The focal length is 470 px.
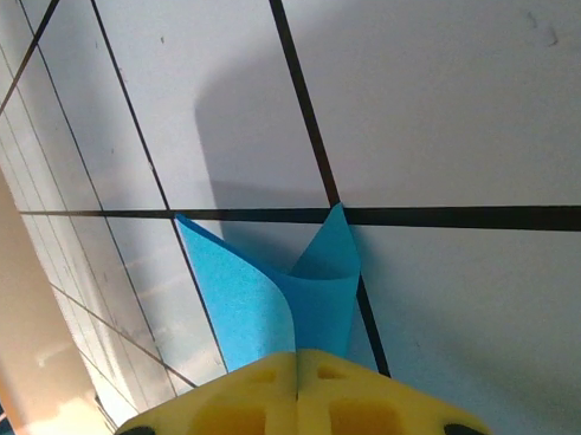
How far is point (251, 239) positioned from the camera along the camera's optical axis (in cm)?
14.3

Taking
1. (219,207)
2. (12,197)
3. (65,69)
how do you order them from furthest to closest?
(12,197) > (65,69) > (219,207)

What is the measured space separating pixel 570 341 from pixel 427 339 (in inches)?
1.19

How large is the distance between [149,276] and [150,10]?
0.143m

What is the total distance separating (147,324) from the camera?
11.16 inches

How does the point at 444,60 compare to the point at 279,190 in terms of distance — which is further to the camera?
the point at 279,190

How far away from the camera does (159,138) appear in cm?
16.8

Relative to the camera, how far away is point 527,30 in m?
0.062

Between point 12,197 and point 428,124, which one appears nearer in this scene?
point 428,124

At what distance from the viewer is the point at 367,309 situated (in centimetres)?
11.1

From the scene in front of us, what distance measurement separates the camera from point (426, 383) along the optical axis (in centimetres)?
10.5

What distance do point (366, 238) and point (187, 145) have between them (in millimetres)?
76

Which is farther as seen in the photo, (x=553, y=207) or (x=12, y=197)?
(x=12, y=197)

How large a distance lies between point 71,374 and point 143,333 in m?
0.483

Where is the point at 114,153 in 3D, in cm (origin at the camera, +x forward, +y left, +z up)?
(21.3, 8.1, 3.0)

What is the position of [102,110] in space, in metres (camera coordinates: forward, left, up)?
(0.204, 0.083, 0.047)

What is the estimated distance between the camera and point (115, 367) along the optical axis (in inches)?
17.55

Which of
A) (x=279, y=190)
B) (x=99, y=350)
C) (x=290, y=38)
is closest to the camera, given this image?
(x=290, y=38)

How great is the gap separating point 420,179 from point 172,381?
0.821 feet

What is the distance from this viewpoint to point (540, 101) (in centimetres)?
6.4

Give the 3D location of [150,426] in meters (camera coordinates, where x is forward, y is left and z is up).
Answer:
(0.065, 0.019, -0.029)

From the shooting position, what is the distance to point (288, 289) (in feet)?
0.318

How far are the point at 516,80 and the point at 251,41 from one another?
0.203 feet
